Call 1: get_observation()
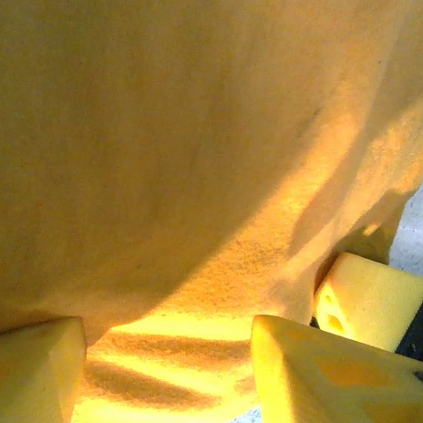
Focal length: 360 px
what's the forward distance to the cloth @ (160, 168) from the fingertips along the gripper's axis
1.0 centimetres
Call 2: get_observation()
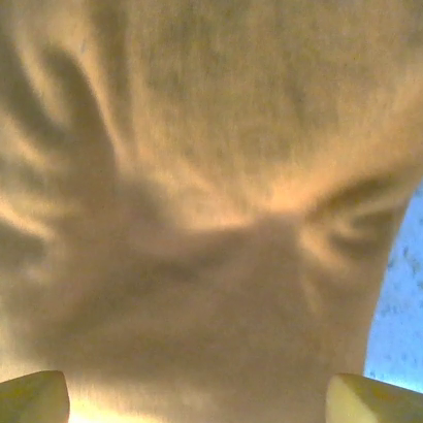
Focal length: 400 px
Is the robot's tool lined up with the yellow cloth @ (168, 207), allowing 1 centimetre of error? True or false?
false
